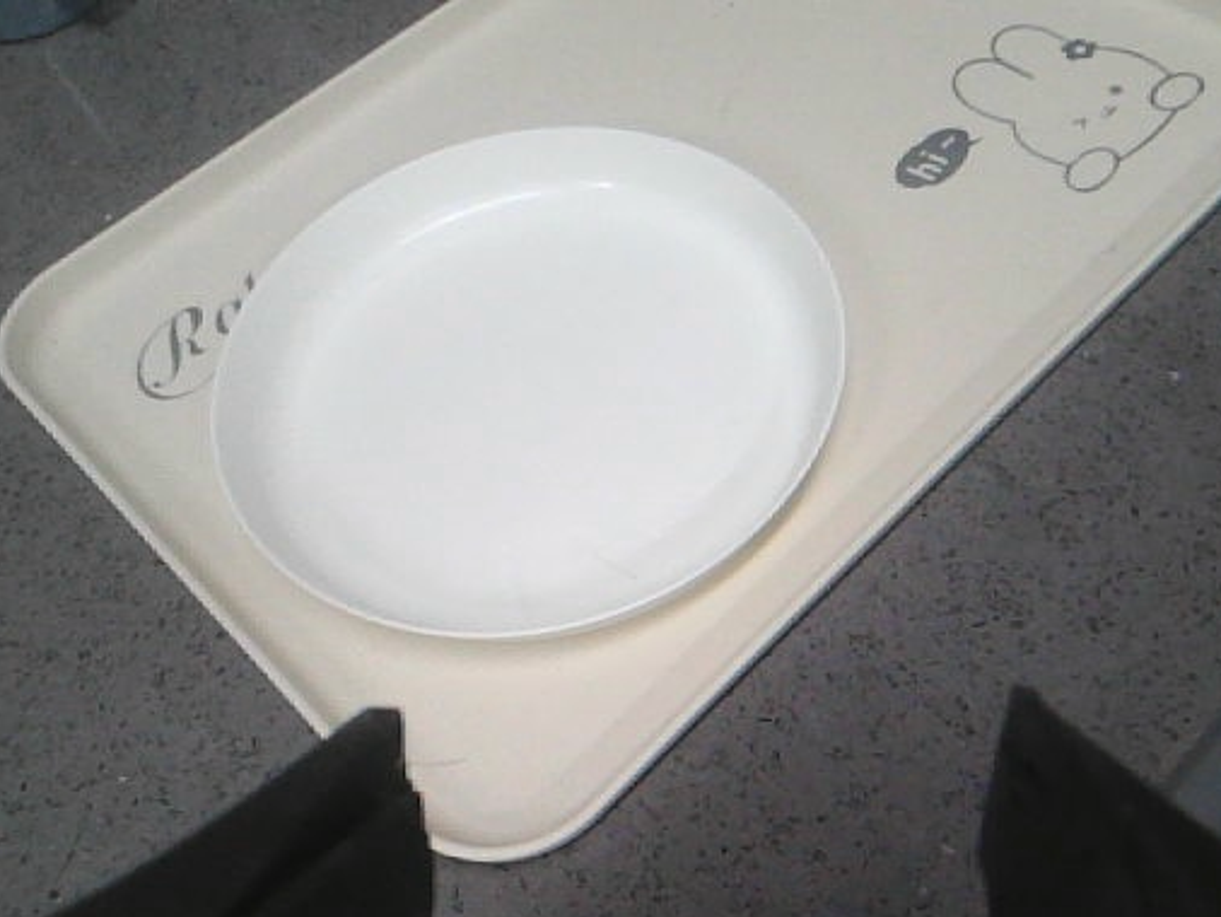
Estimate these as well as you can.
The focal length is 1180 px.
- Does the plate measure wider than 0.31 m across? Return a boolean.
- false
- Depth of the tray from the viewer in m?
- 0.393 m
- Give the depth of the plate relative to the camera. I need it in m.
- 0.363 m
